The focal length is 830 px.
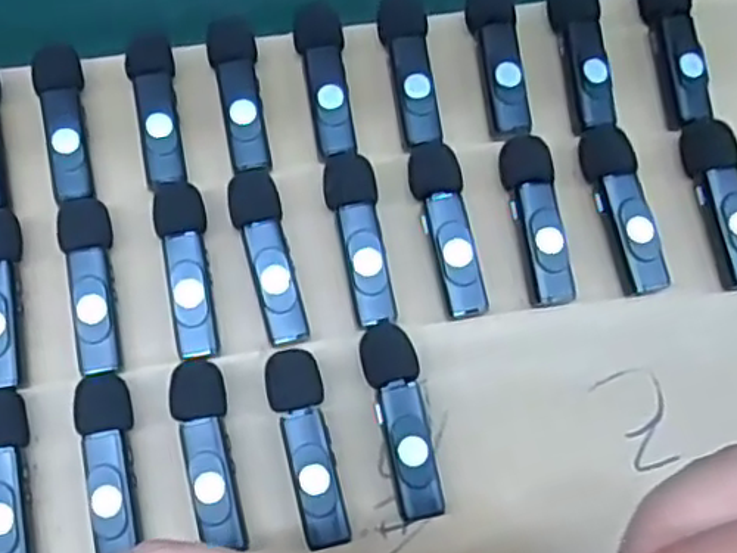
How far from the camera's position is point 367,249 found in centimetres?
30.1

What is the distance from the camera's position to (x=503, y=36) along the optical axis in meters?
0.33

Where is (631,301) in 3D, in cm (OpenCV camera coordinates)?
(9.7, 0.9, 32.5)

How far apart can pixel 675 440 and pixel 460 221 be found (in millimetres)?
109

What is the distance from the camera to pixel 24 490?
0.887 ft

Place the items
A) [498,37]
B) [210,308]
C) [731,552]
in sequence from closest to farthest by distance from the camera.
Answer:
[731,552] < [210,308] < [498,37]

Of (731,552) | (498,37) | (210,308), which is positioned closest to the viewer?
(731,552)

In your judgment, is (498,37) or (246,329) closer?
(246,329)

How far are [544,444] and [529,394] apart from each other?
18mm

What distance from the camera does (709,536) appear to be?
0.17 metres

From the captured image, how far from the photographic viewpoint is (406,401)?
295 millimetres

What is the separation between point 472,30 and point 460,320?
11.9 centimetres

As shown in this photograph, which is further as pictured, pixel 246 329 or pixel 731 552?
pixel 246 329

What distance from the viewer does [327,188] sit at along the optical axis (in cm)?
31.3

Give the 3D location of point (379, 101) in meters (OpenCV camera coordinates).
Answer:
(0.003, -0.069, 0.327)

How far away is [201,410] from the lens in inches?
11.17

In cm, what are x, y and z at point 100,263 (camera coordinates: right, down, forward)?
(-9.8, -0.5, 29.1)

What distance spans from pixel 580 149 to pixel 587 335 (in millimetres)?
73

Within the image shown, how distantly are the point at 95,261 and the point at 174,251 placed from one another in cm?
2.9

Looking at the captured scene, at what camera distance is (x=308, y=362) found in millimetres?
293

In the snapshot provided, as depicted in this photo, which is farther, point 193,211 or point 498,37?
point 498,37

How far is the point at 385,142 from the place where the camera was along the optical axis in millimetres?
322

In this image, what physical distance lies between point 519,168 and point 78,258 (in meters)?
0.17
